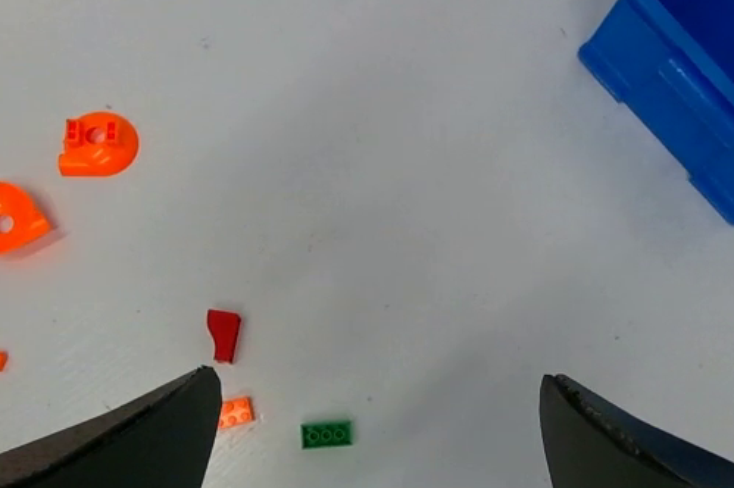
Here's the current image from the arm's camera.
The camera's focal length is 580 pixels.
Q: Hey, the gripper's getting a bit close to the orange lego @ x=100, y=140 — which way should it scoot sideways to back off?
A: Right.
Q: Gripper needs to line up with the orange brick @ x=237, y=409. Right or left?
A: Left.
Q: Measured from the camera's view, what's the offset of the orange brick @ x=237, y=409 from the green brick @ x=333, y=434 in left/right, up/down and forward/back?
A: Left by 60 mm / up by 16 mm / back by 3 mm.
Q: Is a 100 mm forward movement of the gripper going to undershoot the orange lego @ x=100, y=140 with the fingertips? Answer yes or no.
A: Yes.
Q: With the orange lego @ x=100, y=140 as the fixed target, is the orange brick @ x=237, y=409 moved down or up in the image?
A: Up.
